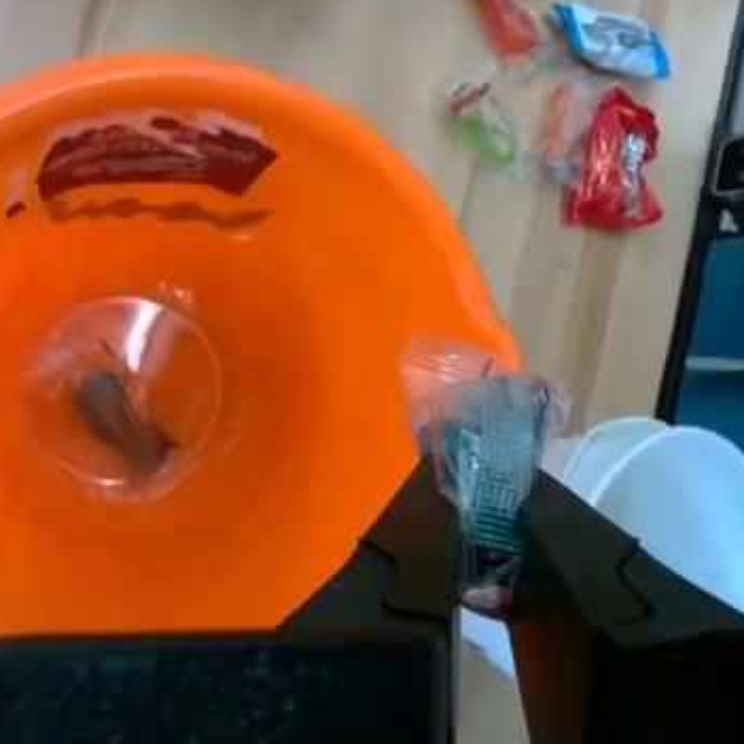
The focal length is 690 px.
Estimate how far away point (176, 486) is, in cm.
27.7
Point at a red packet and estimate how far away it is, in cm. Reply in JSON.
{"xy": [611, 200], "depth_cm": 40.8}
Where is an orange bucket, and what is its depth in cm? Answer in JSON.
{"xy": [87, 448], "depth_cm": 26.2}
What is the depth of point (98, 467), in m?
0.264
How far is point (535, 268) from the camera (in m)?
0.394
